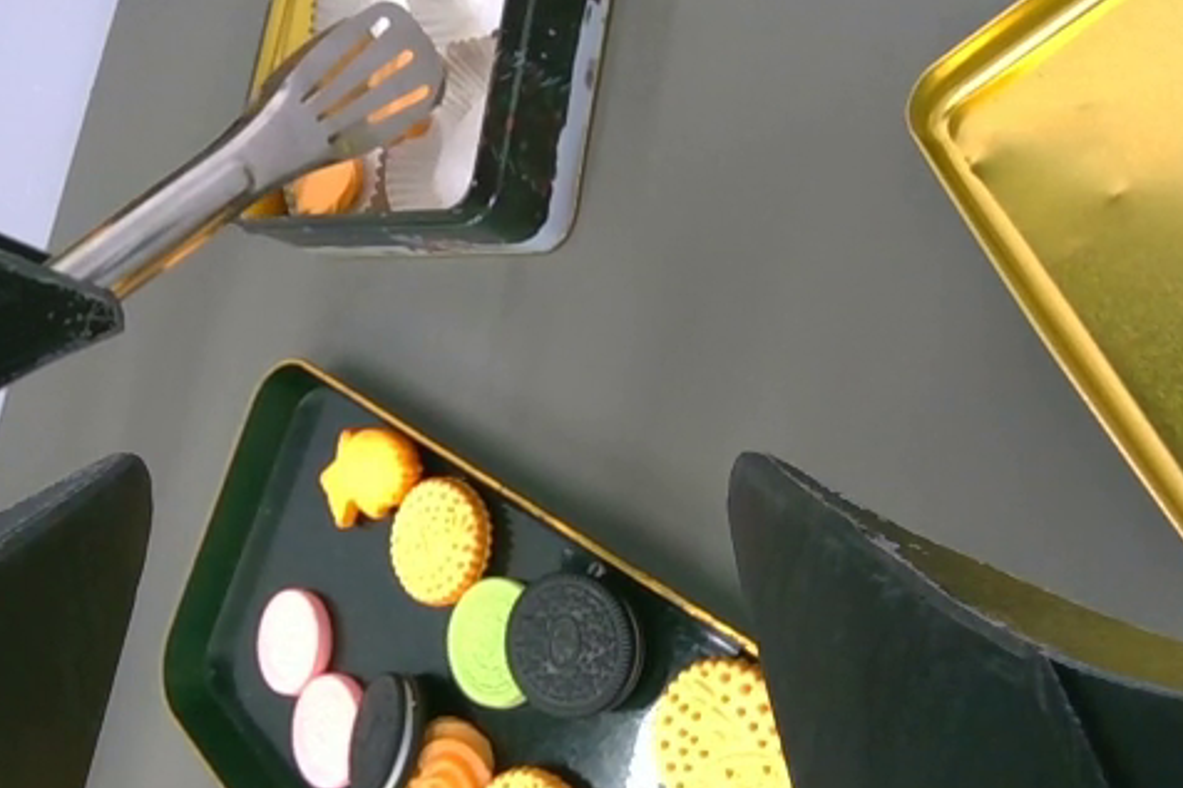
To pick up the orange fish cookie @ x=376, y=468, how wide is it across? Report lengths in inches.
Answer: Looks like 1.4 in.
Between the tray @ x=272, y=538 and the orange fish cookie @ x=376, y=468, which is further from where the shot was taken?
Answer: Farther: the tray
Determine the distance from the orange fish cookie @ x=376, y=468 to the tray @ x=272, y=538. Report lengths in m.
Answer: roughly 0.100 m
